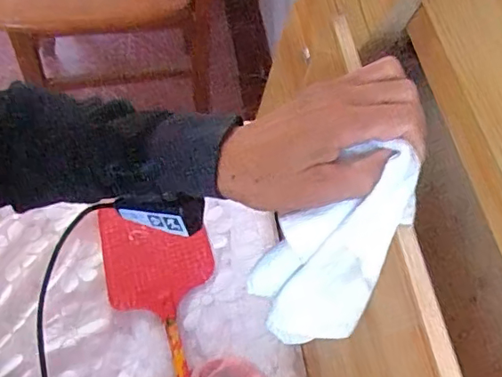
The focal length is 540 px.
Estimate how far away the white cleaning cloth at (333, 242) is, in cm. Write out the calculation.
Opposite edges: (395, 139), (283, 343)
Real size ≈ 15.2 cm
Apparent size = √((395 − 283)² + (343 − 139)²) = 233 px
Distance from the camera = focal length × real size / apparent size = 540 × 15.2 / 233 = 35.2 cm
